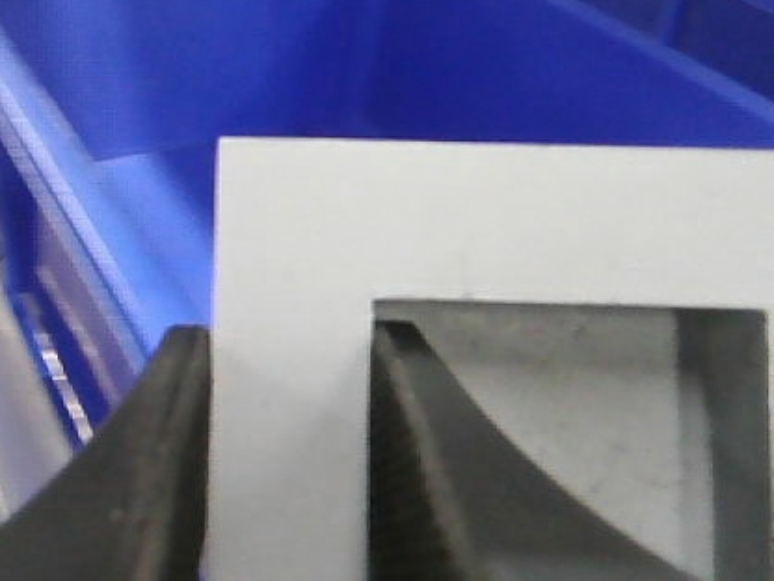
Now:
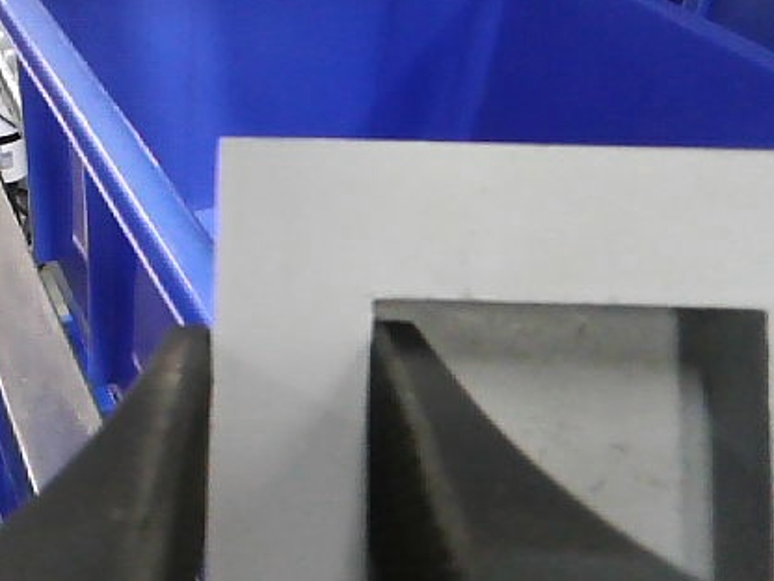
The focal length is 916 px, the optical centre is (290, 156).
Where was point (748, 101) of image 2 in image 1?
[573, 51]
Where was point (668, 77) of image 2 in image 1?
[514, 34]
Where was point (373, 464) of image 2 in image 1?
on the gripper
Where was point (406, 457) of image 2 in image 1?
on the gripper
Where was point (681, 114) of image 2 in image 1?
[524, 66]
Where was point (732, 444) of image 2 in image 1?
moved
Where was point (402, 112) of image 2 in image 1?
[300, 74]
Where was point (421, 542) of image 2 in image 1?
on the gripper
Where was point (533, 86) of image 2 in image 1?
[413, 49]
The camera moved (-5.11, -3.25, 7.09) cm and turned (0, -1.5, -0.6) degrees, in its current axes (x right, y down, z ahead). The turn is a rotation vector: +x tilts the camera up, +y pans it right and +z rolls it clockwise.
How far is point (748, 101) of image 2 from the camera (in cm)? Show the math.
Match in image 1: (573, 51)
Lens distortion: small
With the camera's turn undone = (573, 51) rotated by (0, 1.5, 0.6) degrees = (601, 53)
Disparity in x = 601 - 748 = -147 px
Pixels from centre = 601 - 290 = 311 px
Depth = (focal length * move right - pixels from centre * move ahead) / disparity = (916 * (-5.11) - 311 * 7.09) / (-147) = (-4680.76 - 2204.99) / (-147) = -6885.75 / (-147) = 46.8 cm
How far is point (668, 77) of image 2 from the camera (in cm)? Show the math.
Match in image 1: (514, 34)
Lens distortion: small
With the camera's turn undone = (514, 34) rotated by (0, 1.5, 0.6) degrees = (541, 36)
Disparity in x = 541 - 668 = -127 px
Pixels from centre = 541 - 290 = 251 px
Depth = (focal length * move right - pixels from centre * move ahead) / disparity = (916 * (-5.11) - 251 * 7.09) / (-127) = (-4680.76 - 1779.59) / (-127) = -6460.35 / (-127) = 50.9 cm
